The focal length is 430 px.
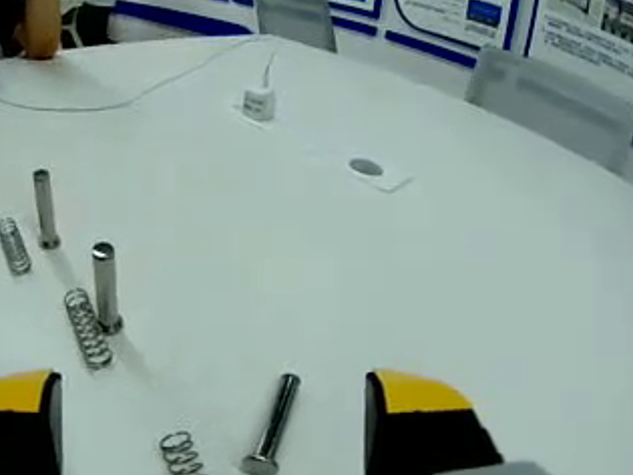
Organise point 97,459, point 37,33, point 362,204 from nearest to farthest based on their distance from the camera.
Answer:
point 97,459
point 362,204
point 37,33

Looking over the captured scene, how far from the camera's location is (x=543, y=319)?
0.31 meters

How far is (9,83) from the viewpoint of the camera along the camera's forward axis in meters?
0.50

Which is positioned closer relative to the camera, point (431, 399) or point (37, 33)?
point (431, 399)

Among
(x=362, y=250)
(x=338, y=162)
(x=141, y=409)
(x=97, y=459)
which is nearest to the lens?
(x=97, y=459)

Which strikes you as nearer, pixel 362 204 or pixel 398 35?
pixel 362 204

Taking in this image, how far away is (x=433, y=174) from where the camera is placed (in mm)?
506

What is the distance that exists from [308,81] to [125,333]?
25.64 inches

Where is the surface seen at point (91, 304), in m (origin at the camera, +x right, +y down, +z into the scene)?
(-0.126, 0.042, 0.217)

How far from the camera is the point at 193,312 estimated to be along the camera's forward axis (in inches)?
9.69

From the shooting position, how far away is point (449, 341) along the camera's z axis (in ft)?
0.90

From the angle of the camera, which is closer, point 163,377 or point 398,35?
point 163,377

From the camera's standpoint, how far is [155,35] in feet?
10.89

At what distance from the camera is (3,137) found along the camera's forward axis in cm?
36.1

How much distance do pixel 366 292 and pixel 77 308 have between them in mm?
191

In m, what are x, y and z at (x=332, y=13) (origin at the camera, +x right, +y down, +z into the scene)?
(0.145, -1.278, 2.224)

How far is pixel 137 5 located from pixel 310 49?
324.3 cm

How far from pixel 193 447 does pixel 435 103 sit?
0.81 meters

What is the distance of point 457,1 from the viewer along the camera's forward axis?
70.02 inches

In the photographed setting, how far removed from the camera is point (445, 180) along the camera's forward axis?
49.7cm

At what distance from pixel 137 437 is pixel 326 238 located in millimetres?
215

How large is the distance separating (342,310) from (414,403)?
182 mm

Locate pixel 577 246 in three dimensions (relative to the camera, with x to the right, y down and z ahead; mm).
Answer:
(313, 22, 435)
